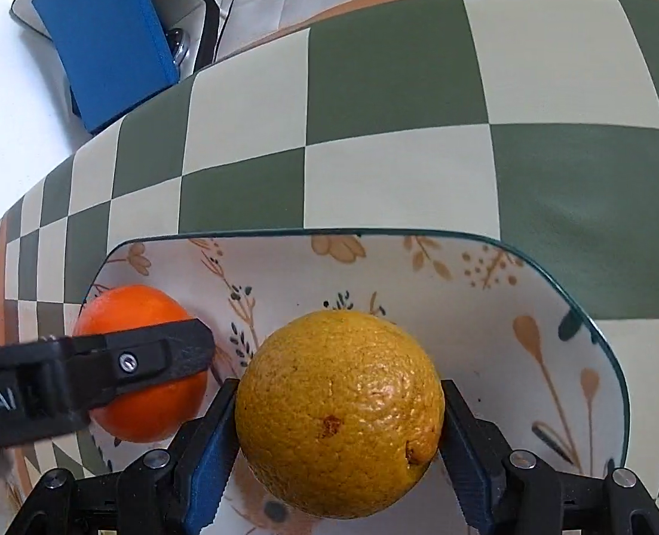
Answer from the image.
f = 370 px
Operator: Which is the far one, the spot at pixel (380, 308) or the spot at pixel (342, 386)?
A. the spot at pixel (380, 308)
B. the spot at pixel (342, 386)
Robot: A
Operator: Which is the far one, the spot at pixel (574, 394) or the spot at pixel (340, 32)?
A. the spot at pixel (340, 32)
B. the spot at pixel (574, 394)
Robot: A
Operator: Which is the far one, the spot at pixel (125, 58) or the spot at pixel (361, 73)?
A. the spot at pixel (361, 73)
B. the spot at pixel (125, 58)
Robot: B
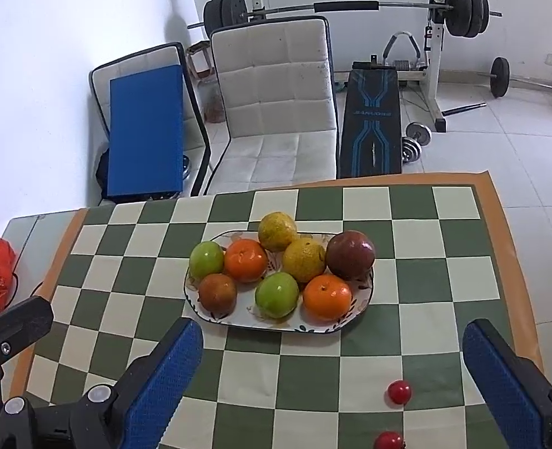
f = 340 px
Operator: Which is the far one, the spot at pixel (124, 349) or the spot at pixel (431, 154)?
A. the spot at pixel (124, 349)
B. the spot at pixel (431, 154)
Robot: B
Operator: Which is the far one, the spot at pixel (351, 48) or the spot at pixel (253, 123)?
A. the spot at pixel (253, 123)
B. the spot at pixel (351, 48)
Robot: B
Operator: Which is the far one, the spot at pixel (121, 139) or the spot at pixel (129, 42)?
A. the spot at pixel (129, 42)
B. the spot at pixel (121, 139)
Robot: A
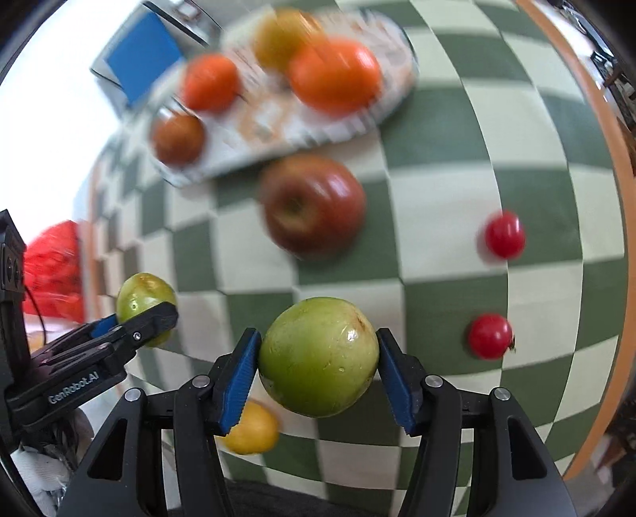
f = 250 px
Operator: Which is the far one, the spot at pixel (333, 82) or the spot at pixel (202, 102)?
A. the spot at pixel (333, 82)
B. the spot at pixel (202, 102)
Robot: B
Operator: Which is the far one, the spot at pixel (220, 228) or the spot at pixel (149, 122)?
A. the spot at pixel (220, 228)
B. the spot at pixel (149, 122)
Robot: B
Operator: Which is the far one, the spot at pixel (441, 271) or the spot at pixel (325, 405)?
A. the spot at pixel (441, 271)
B. the spot at pixel (325, 405)
Robot: A
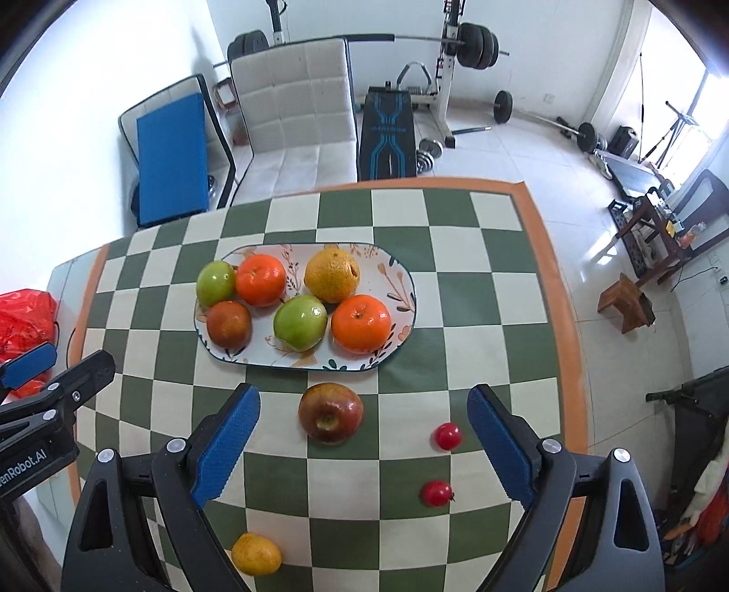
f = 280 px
Operator: Which is the far one, the spot at pixel (490, 523) or the spot at pixel (180, 291)?
A. the spot at pixel (180, 291)
B. the spot at pixel (490, 523)
Robot: A
